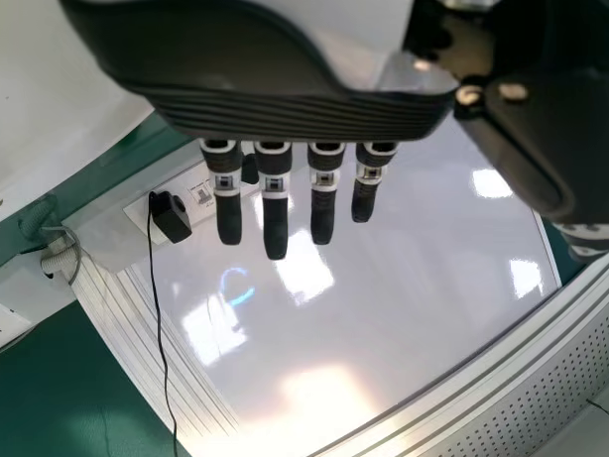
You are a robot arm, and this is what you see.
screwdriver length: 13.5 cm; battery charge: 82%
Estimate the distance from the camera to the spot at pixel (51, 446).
Maybe 20.4 in.

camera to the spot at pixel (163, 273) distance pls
20.3 in, roughly.

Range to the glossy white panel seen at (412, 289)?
I'd estimate 22.9 in.

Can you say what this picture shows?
It shows a dark robotic hand with its fingers extended in front of a glossy white surface, with a power strip and a black cable off to the left.

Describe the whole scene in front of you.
A black robotic hand with silver-banded fingers reaches in from the top, over a shiny white surface that reflects several bright lights. On the left, a black plug sits in a white socket strip with a dark cable trailing down from it. Green areas show around the white surface, and a white strip full of small holes runs along the lower right.

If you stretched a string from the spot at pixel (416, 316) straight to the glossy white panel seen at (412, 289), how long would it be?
Approximately 1.8 in.

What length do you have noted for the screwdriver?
The screwdriver's noted length is 13.5 cm.

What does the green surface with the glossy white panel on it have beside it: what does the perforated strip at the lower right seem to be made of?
Painted metal, by the look of it

